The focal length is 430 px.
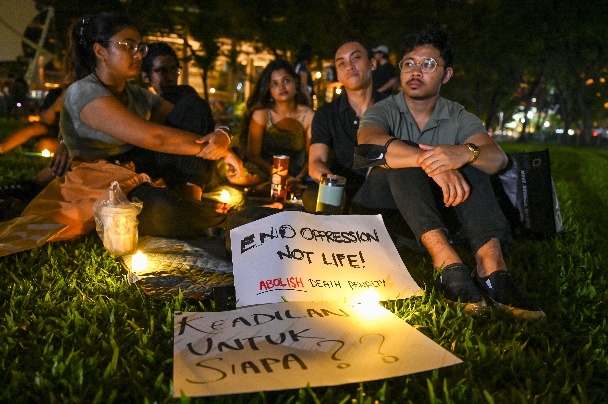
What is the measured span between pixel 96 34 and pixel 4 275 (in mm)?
1735

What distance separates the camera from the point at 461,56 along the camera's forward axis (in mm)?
22531

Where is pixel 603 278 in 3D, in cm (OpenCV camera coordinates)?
(181, 47, 261)

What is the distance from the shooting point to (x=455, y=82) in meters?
26.8

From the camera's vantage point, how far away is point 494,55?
21.4 meters

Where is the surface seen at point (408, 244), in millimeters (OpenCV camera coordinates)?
(728, 299, 2996)

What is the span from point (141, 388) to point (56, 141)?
6.03 metres

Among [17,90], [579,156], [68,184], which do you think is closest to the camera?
[68,184]

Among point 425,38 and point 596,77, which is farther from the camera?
point 596,77

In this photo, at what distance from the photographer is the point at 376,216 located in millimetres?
2705

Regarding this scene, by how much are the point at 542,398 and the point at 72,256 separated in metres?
2.59

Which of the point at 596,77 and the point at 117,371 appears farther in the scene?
the point at 596,77

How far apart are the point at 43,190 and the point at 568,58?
24759 mm

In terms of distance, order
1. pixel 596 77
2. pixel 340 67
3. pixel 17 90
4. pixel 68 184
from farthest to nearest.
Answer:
pixel 596 77, pixel 17 90, pixel 340 67, pixel 68 184

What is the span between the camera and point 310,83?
8.71 m

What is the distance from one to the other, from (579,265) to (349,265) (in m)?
1.64

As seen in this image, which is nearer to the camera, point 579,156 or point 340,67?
point 340,67

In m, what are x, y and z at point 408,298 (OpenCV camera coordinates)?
(0.53, 0.49, 2.20)

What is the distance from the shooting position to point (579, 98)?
77.0ft

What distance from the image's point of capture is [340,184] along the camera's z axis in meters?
2.97

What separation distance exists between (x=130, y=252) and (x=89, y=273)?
34 centimetres

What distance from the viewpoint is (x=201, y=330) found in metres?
1.74

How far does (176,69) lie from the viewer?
5117 millimetres
